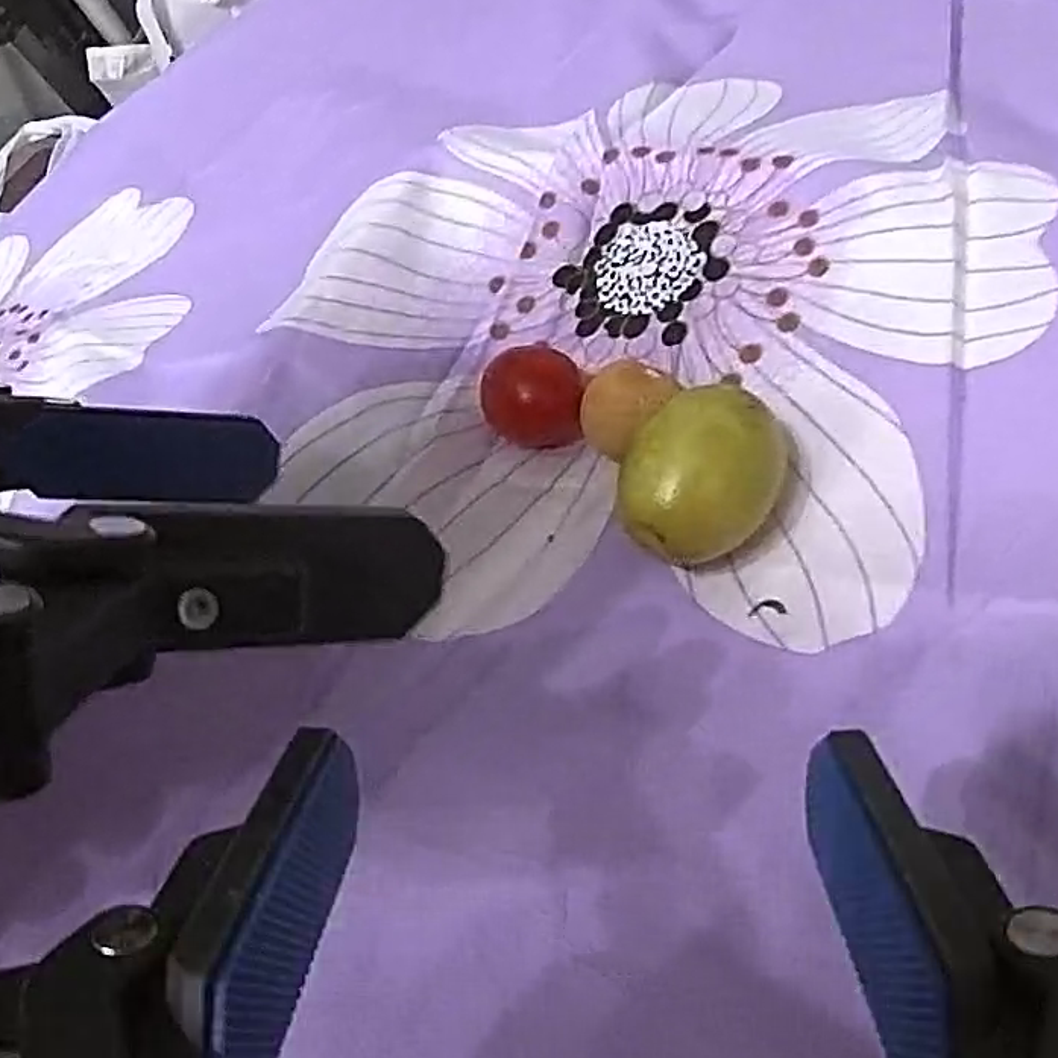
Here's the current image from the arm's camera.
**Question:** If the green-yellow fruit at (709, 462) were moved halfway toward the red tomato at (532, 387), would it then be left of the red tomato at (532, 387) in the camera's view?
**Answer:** no

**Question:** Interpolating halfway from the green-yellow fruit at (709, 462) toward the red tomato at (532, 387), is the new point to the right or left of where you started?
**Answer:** left

